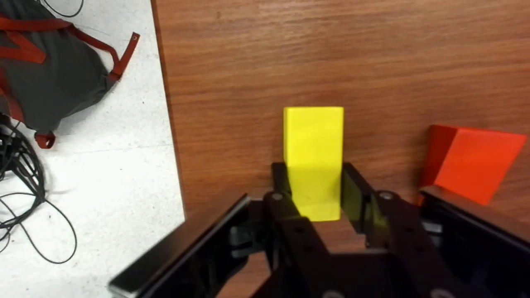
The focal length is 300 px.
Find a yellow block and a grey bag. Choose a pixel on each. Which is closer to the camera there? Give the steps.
Yellow block: at (314, 151), depth ≈ 15.9 cm
Grey bag: at (66, 74), depth ≈ 80.0 cm
Compare the depths: 15.9 < 80.0
Answer: yellow block
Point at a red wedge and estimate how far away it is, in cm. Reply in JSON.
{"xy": [475, 162], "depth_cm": 14.0}
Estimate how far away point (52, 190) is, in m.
1.019
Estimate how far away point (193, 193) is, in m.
0.180
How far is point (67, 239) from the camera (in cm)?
104.4
